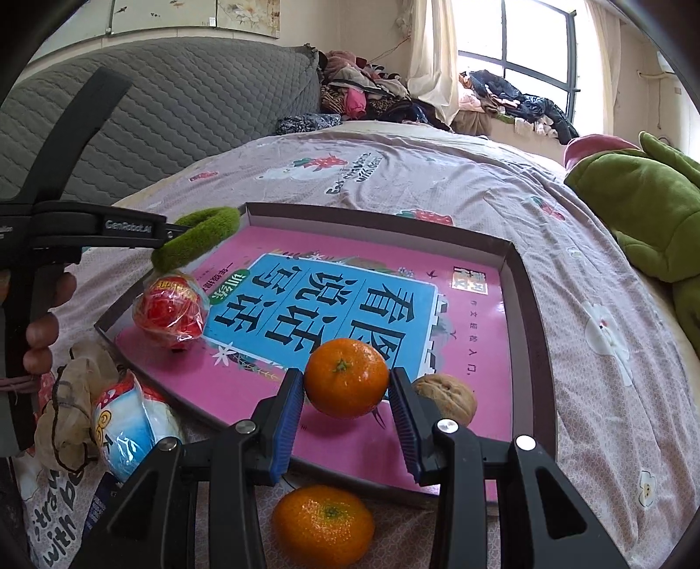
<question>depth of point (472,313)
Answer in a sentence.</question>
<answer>It's roughly 18.7 centimeters from the lens.</answer>
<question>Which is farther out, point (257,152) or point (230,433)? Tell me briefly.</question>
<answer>Farther: point (257,152)</answer>
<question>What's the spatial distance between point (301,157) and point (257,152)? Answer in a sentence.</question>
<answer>I get 17.5 centimeters.</answer>
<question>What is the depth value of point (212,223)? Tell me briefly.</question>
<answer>About 15.2 centimeters.</answer>
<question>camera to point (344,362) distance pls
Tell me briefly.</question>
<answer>Roughly 11.0 centimeters from the viewpoint.</answer>
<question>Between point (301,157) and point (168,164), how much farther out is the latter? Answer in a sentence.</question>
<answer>It's 9.3 centimeters farther away.</answer>
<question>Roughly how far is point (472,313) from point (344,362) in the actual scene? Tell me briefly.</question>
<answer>Looks like 12.3 centimeters.</answer>
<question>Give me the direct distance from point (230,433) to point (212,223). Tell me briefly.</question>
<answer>13.4 centimeters</answer>
